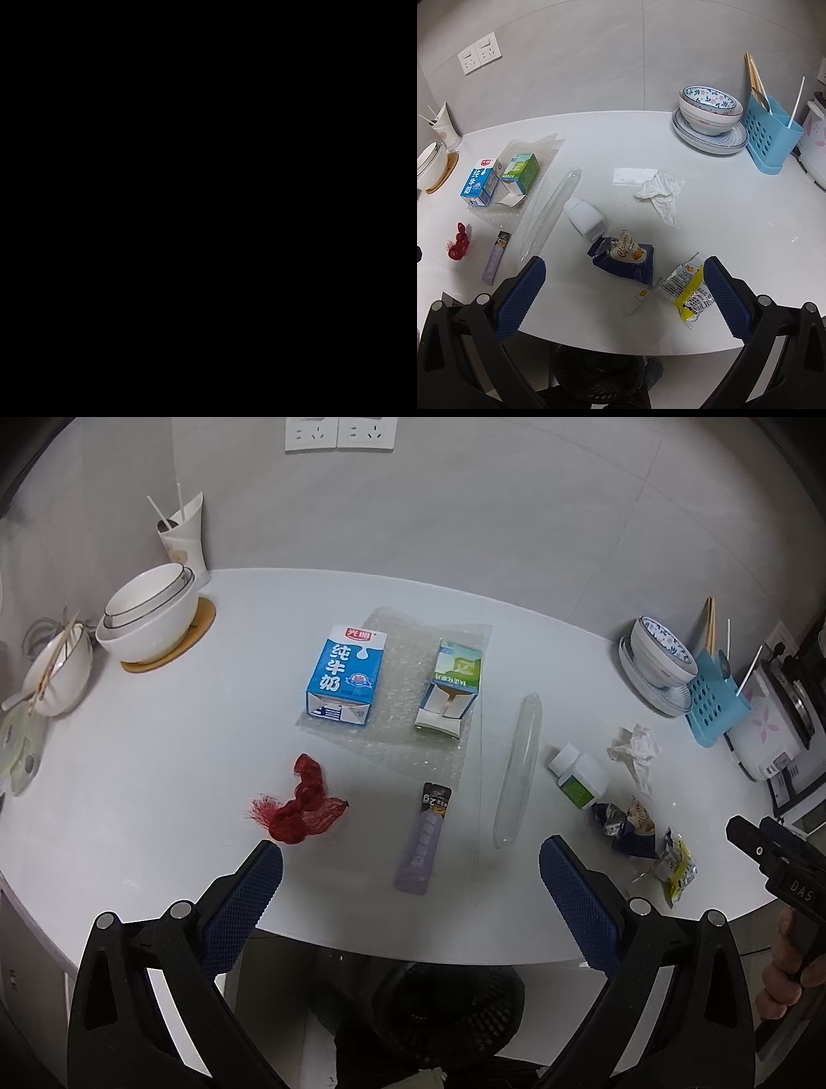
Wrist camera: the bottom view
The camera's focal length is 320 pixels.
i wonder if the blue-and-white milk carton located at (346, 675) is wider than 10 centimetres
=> no
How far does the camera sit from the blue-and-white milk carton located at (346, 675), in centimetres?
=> 30.3 centimetres
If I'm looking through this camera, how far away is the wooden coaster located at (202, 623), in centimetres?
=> 38.9 centimetres
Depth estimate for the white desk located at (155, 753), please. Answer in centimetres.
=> 27.9 centimetres
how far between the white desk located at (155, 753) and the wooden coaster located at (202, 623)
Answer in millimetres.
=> 233 millimetres
